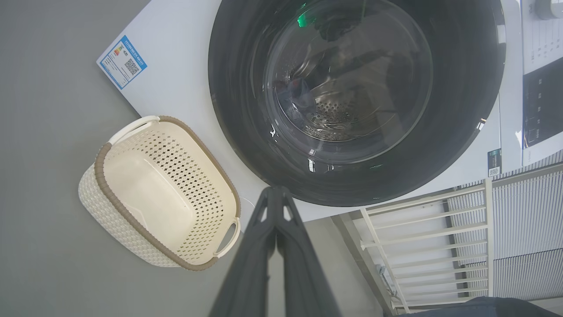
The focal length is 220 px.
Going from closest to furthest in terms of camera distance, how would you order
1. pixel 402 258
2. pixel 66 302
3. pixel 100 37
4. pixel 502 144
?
1. pixel 66 302
2. pixel 502 144
3. pixel 100 37
4. pixel 402 258

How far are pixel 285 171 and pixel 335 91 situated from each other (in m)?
0.193

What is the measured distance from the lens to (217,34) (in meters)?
0.355

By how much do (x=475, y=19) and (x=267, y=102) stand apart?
1.104ft

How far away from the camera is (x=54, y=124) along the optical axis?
1.205ft

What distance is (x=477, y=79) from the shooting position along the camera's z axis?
0.303m

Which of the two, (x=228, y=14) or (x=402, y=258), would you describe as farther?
(x=402, y=258)

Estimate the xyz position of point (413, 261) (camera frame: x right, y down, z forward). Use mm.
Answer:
(1060, 876, 1694)

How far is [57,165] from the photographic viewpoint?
0.352 metres

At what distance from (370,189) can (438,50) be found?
26.8 cm

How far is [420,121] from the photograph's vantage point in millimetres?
371

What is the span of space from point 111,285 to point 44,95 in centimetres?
36.2

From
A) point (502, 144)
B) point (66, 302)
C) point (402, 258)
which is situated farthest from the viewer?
point (402, 258)

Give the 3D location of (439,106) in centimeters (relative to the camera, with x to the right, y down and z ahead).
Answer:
(25.7, -7.5, 34.3)

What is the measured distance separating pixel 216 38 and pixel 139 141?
0.268m

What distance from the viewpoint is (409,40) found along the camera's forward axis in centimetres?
34.3

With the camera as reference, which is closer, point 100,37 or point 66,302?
point 66,302

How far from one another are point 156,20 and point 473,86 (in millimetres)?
545

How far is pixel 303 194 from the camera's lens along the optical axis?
18.97 inches

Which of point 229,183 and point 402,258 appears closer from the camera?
point 229,183

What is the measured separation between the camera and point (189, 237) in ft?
1.632

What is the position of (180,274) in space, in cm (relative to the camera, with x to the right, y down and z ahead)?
(-22.6, 27.3, 47.4)

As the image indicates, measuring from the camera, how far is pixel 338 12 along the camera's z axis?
0.353m
